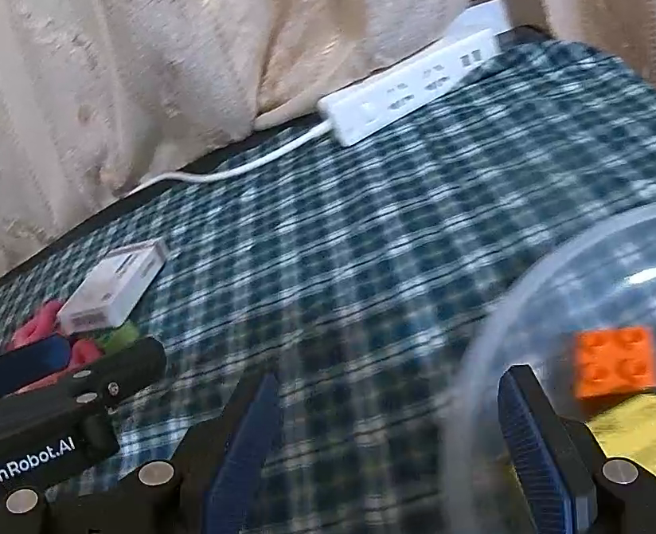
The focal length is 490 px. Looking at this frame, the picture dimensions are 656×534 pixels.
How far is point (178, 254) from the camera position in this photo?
0.42 m

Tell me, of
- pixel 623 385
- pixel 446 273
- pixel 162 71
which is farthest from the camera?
pixel 162 71

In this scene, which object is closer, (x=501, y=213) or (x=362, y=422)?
(x=362, y=422)

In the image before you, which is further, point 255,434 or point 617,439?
point 617,439

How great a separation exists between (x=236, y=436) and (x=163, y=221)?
16.82 inches

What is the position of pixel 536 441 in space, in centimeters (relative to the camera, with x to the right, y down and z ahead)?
(3.8, 3.3, 8.3)

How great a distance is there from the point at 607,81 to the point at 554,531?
399 millimetres

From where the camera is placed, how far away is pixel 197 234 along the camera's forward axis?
0.43 meters

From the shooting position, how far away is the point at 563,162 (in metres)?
0.30

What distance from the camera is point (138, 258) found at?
39.0 centimetres

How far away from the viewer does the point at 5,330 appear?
0.48 metres

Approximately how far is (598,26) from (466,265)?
0.41 meters

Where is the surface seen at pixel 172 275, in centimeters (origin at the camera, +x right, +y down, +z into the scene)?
(-13.1, 0.8, 39.9)

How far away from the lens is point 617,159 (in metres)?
0.27

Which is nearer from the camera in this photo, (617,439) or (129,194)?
(617,439)

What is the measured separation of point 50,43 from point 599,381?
0.57 meters

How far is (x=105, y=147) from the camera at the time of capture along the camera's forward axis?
0.52 meters

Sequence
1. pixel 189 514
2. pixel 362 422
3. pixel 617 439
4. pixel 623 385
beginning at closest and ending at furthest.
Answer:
pixel 189 514 → pixel 617 439 → pixel 623 385 → pixel 362 422

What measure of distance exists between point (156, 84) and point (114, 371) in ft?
1.16

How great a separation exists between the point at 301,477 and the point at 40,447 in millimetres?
129

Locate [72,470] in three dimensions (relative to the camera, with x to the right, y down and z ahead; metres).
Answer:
(-0.077, 0.060, 0.123)

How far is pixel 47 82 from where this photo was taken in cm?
46.4

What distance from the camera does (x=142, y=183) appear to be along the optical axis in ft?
1.88
